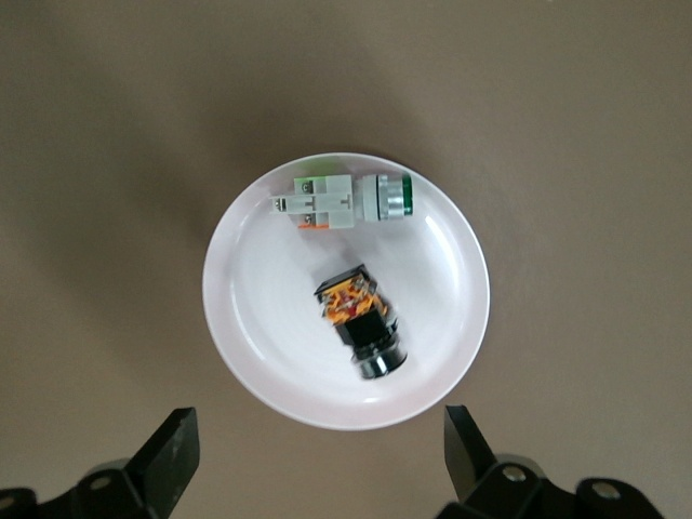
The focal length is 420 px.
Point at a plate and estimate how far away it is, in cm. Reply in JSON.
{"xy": [265, 265], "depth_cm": 28.3}
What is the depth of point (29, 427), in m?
0.341
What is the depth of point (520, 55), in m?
0.242
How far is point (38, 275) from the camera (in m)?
0.309
